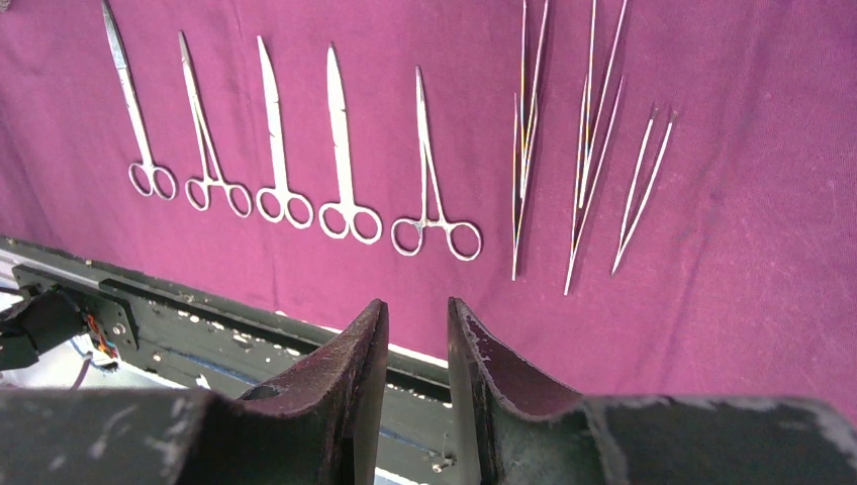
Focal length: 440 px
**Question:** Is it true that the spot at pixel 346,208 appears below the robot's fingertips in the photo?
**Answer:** No.

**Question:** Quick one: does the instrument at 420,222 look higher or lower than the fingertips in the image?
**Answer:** The instrument at 420,222 is higher in the image.

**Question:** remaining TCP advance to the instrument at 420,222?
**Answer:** It's 12.6 centimeters.

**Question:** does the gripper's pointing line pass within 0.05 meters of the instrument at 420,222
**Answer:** no

